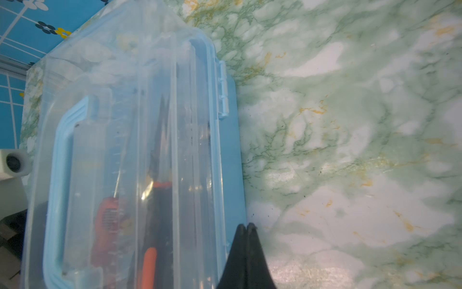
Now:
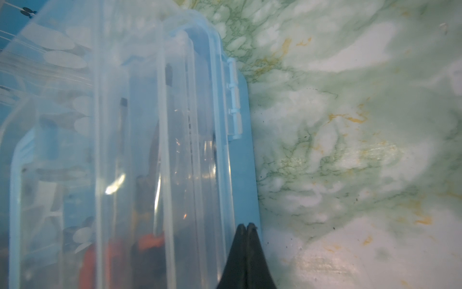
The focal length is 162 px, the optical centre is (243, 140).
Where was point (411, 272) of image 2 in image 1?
[360, 224]
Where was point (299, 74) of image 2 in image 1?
[277, 79]
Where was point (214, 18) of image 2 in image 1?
[211, 35]
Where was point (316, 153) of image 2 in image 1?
[290, 138]
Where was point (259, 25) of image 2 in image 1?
[247, 42]
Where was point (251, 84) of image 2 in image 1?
[241, 87]
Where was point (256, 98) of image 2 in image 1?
[244, 97]
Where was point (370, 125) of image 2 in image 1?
[329, 115]
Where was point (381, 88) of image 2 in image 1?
[335, 88]
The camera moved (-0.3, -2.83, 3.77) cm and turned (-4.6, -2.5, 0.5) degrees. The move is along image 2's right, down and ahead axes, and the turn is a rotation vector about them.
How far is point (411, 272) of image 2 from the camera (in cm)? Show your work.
Match in image 1: (360, 224)
Lens distortion: small, but non-square pixels can throw off triangulation
Depth: about 11.7 cm
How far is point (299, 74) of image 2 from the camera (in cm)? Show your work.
Match in image 1: (277, 79)
Lens distortion: small
With the camera's turn undone = (277, 79) rotated by (4.6, 2.5, -0.5) degrees = (285, 63)
Disparity in x = 285 - 299 = -14 px
Pixels from centre = 285 - 243 = 42 px
Depth = (focal length * move right - pixels from centre * move ahead) / disparity = (162 * (-0.3) - 42 * 3.77) / (-14) = (-48.6 - 158.34) / (-14) = -206.94 / (-14) = 14.8 cm
